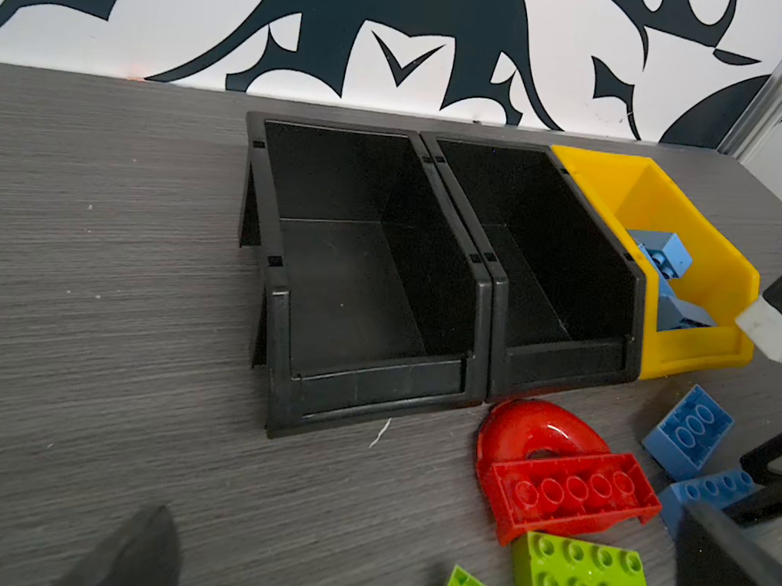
To put the yellow bin seen at (x=640, y=200) dead centre, is aiming the camera a bit more to the left the correct fix?
Answer:
no
If you cut the picture in two and binned the half without the blue lego seen at (x=696, y=425), which half, left or right, did you bin?
Answer:
left
For a narrow frame that holds only half the photo, left or right, which half should go in so the blue lego seen at (x=696, y=425) is excluded?
Answer:
left
Which side edge of the frame is the yellow bin seen at (x=640, y=200) farthest from: right or left?
Answer:
left
